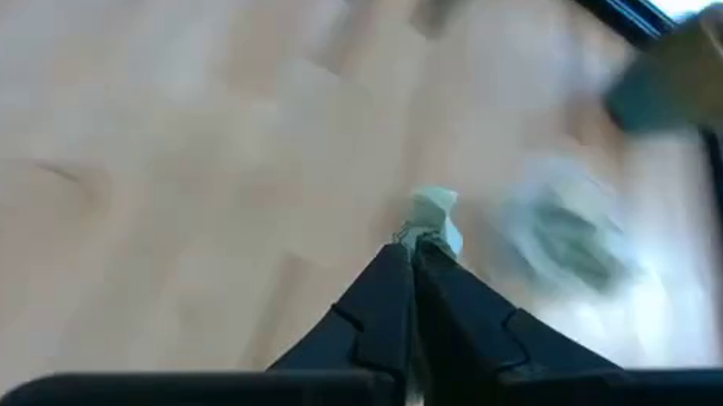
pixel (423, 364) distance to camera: 9.6 centimetres
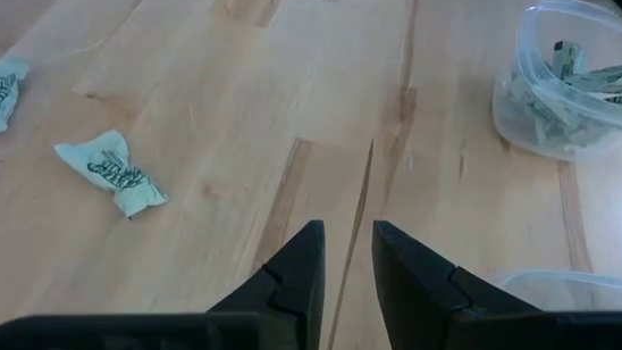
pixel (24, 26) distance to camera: 23.1 centimetres
